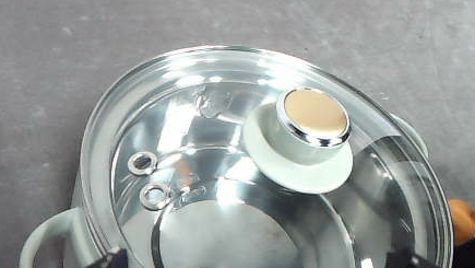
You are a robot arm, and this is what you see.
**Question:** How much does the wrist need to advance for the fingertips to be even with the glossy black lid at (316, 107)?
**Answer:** I can't see the glossy black lid here.

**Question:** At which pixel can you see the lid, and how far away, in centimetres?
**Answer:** (229, 217), 38.2 centimeters

